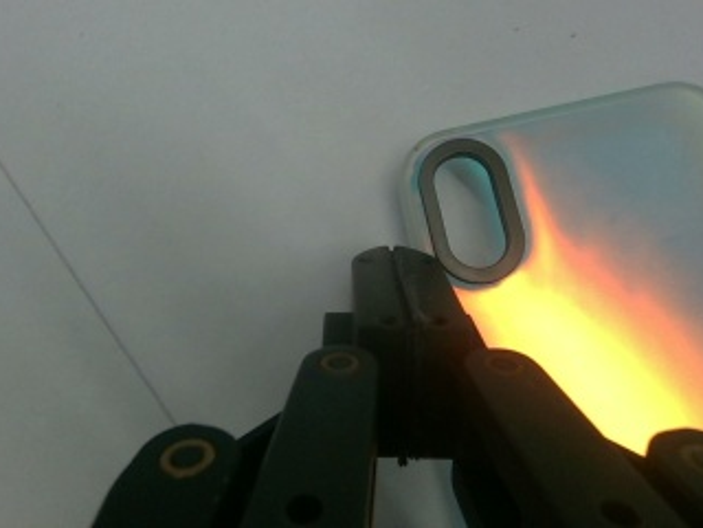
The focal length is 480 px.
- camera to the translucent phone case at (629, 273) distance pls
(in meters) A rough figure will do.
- 0.11 m
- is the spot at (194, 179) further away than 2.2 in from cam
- Yes
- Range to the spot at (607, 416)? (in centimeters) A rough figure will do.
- 9 cm
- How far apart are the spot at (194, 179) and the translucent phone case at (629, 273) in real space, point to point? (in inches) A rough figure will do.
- 4 in
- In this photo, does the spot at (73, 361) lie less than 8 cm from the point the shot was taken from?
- No
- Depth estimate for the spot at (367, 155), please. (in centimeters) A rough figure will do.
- 12 cm
